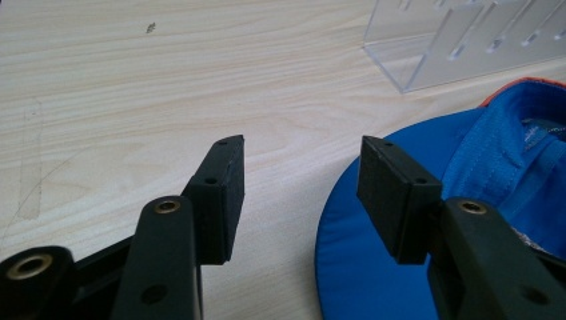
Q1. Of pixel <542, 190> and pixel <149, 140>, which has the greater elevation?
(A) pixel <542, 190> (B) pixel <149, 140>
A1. A

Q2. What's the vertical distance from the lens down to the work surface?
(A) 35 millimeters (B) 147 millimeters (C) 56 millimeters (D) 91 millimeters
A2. B

